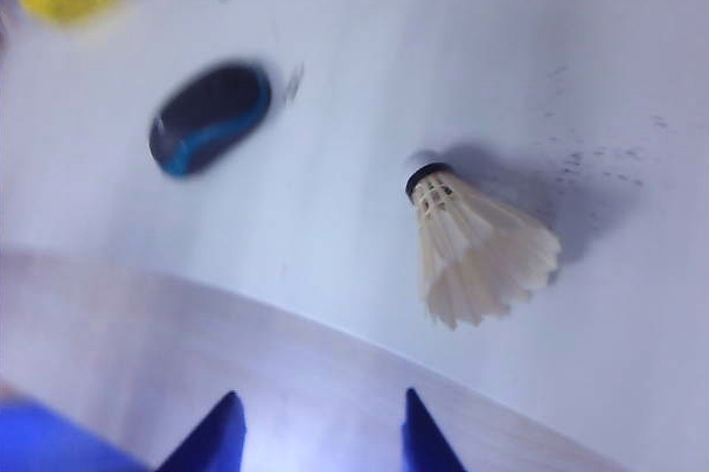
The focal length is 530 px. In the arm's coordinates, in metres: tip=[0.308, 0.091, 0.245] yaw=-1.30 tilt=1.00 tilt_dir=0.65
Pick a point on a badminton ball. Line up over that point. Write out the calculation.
Badminton ball: at (487, 255)
Going straight down, the gripper lands at: (551, 394)
Gap right in the image ≈ -0.019 m
Gap up in the image ≈ 0.059 m
Image right, in the arm's axes = (cos(yaw), sin(yaw)) = (cos(-1.30), sin(-1.30)) = (0.267, -0.964)
Image up, in the arm's axes = (-sin(yaw), cos(yaw)) = (0.964, 0.267)
Move = gap right × image right + gap up × image up = -0.019 × (0.267, -0.964) + 0.059 × (0.964, 0.267) = (0.052, 0.034) m
Goal = tip + move = (0.308, 0.091) + (0.052, 0.034) = (0.360, 0.125) m
Length of the move = √(0.052² + 0.034²) = 0.062 m
Lined up already (within 0.02 m)? 0.062 ≥ 0.02, so no
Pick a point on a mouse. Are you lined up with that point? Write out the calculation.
Mouse: at (217, 109)
Going straight down, the gripper lands at: (551, 394)
Gap right in the image ≈ -0.188 m
Gap up in the image ≈ 0.168 m
Image right, in the arm's axes = (cos(yaw), sin(yaw)) = (cos(-1.30), sin(-1.30)) = (0.267, -0.964)
Image up, in the arm's axes = (-sin(yaw), cos(yaw)) = (0.964, 0.267)
Move = gap right × image right + gap up × image up = -0.188 × (0.267, -0.964) + 0.168 × (0.964, 0.267) = (0.112, 0.226) m
Goal = tip + move = (0.308, 0.091) + (0.112, 0.226) = (0.420, 0.317) m
Length of the move = √(0.112² + 0.226²) = 0.252 m
Lined up (within 0.02 m)? 0.252 ≥ 0.02, so no
